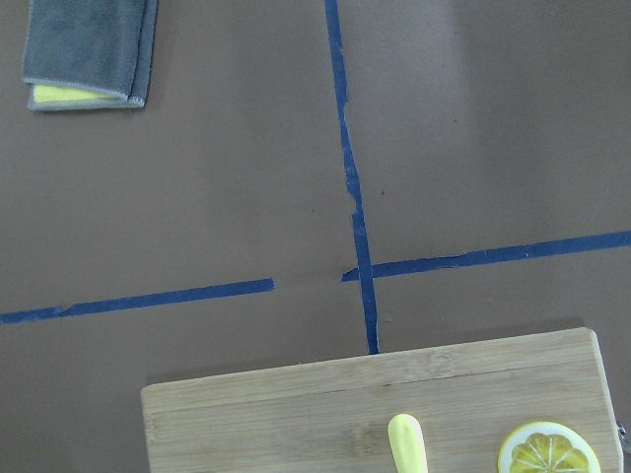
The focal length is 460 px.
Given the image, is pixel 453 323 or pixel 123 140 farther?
pixel 123 140

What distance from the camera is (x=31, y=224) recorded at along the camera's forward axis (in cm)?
41.3

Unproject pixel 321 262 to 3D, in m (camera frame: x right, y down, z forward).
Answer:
(0.004, 0.021, 0.352)

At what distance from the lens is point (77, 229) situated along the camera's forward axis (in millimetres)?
402

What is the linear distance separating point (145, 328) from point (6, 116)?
24.5 centimetres

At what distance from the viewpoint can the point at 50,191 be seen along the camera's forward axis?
411mm

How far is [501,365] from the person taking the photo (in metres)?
0.304

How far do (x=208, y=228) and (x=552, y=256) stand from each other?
260mm

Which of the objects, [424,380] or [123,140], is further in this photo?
[123,140]

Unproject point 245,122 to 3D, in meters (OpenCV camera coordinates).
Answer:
(-0.058, -0.092, 0.373)

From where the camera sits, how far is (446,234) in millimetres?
332

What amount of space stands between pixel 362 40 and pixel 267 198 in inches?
5.66

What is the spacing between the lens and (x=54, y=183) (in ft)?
1.346

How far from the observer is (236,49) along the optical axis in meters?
0.379

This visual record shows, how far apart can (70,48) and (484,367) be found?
0.427 meters

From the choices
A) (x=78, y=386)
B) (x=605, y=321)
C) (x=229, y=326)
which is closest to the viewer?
(x=605, y=321)

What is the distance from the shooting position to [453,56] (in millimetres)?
340

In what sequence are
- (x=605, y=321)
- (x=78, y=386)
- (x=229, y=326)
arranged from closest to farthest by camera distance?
1. (x=605, y=321)
2. (x=229, y=326)
3. (x=78, y=386)

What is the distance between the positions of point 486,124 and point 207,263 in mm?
240

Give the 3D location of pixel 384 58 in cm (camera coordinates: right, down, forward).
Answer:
(5.2, -13.6, 35.1)

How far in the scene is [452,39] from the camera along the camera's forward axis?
34.1 cm

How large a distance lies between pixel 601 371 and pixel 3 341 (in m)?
0.483
